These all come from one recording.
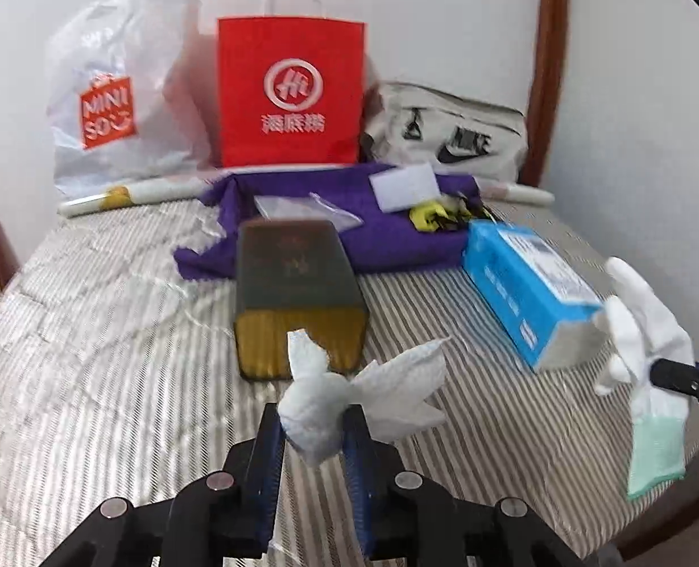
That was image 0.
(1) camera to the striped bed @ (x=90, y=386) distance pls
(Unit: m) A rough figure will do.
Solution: 0.19m.
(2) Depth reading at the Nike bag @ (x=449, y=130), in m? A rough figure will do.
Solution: 0.56m.
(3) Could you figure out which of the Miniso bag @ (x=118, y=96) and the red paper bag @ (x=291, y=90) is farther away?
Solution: The red paper bag.
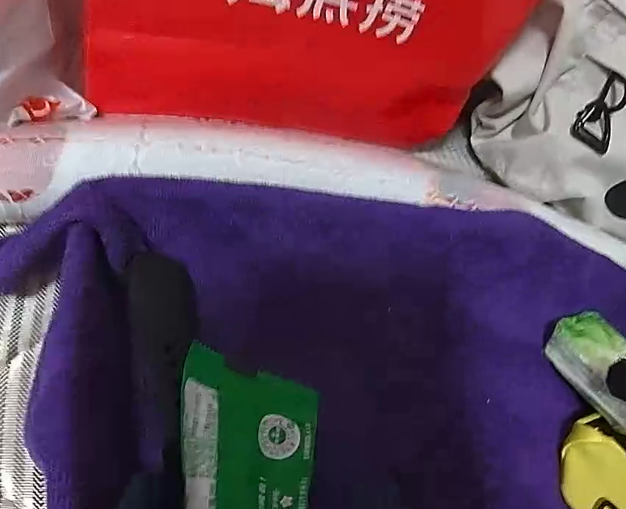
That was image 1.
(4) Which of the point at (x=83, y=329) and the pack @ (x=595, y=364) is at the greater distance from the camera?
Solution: The pack @ (x=595, y=364).
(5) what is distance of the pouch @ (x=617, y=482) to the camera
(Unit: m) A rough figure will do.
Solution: 0.16m.
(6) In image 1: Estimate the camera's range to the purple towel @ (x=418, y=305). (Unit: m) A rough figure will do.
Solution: 0.21m.
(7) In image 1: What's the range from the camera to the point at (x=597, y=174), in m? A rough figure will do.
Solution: 0.28m.
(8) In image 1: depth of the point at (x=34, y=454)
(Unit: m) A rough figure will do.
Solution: 0.09m.
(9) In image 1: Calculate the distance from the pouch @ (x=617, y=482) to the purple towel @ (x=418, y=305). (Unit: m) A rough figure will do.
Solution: 0.13m.
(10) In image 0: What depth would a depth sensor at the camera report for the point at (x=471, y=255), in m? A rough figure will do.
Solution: 0.35m.
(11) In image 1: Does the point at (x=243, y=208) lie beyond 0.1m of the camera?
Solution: Yes.
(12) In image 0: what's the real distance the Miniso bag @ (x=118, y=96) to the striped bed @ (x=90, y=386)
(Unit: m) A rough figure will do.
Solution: 0.39m.
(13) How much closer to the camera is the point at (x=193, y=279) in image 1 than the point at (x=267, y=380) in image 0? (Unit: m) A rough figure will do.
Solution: 0.05m.
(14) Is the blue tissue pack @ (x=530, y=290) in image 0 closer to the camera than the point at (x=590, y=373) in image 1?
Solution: No.
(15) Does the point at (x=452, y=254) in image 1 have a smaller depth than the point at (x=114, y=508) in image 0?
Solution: No.
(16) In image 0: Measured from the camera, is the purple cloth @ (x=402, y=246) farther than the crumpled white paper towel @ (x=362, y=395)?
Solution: Yes.
